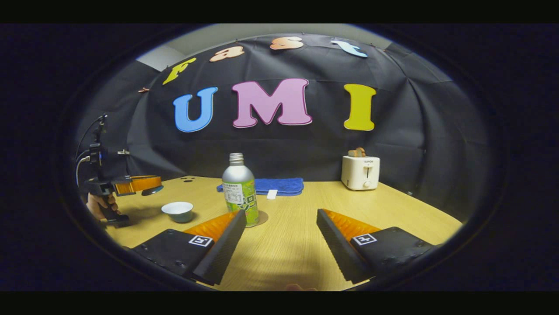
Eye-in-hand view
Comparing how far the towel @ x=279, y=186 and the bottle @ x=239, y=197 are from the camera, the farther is the towel.
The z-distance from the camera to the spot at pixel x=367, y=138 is 572 mm.
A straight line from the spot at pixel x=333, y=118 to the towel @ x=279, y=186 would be 417 mm long.
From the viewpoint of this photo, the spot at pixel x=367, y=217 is 267 mm away.
